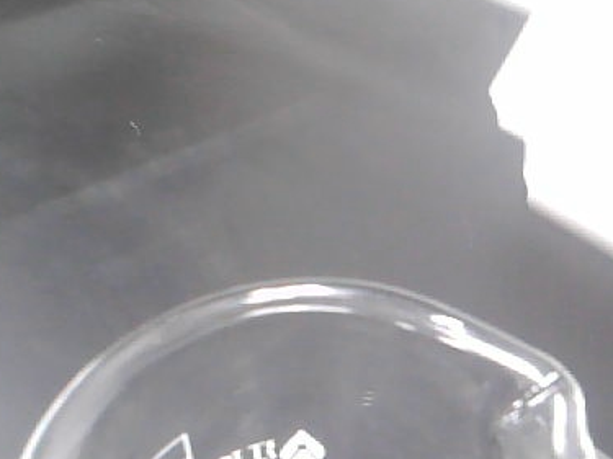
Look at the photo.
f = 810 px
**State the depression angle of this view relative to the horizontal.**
37°.

